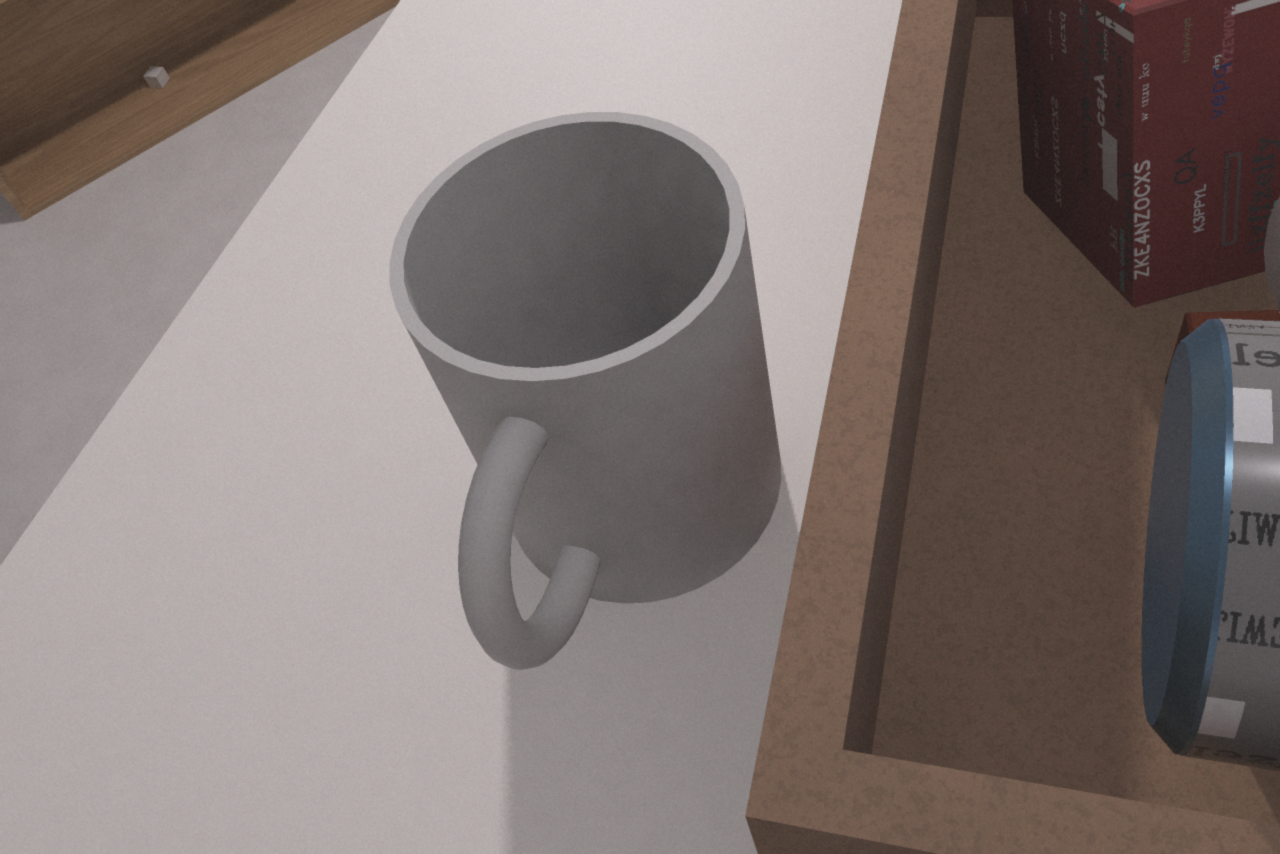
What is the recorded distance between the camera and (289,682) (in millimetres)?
295

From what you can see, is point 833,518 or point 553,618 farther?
point 553,618

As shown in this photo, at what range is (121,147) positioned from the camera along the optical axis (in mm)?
1667

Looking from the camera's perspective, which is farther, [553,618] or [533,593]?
[533,593]

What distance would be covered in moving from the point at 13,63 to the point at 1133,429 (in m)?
1.75

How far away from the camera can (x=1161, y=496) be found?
21.5 cm

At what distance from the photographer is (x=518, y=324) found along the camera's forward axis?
0.30 m

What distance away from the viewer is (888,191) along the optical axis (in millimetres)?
252

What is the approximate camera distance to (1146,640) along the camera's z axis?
8.64 inches

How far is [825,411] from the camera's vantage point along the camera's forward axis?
222 mm

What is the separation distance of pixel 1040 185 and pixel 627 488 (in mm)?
156

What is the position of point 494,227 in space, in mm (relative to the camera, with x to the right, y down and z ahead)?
(-33, -45, 272)

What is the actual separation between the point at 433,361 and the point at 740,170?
171 millimetres

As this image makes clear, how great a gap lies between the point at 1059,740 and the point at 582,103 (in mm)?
255

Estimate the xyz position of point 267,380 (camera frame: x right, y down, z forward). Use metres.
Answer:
(-0.111, -0.014, 0.354)

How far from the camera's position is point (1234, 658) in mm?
172

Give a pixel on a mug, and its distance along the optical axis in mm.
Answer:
(615,428), 231 mm

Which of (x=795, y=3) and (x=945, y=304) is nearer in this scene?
(x=945, y=304)
